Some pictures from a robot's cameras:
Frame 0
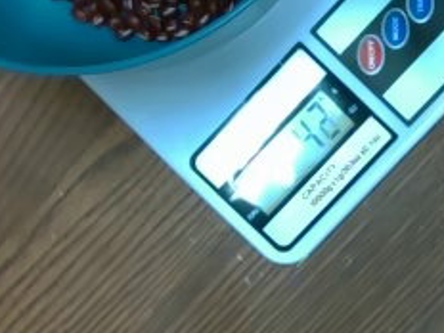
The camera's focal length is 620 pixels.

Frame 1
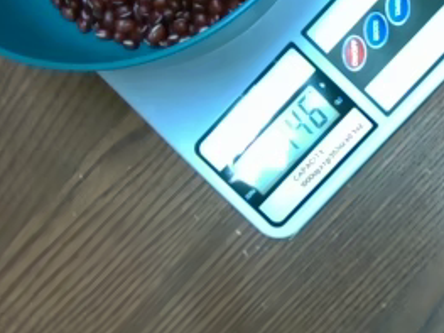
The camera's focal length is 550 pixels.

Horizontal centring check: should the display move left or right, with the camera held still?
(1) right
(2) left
(2)
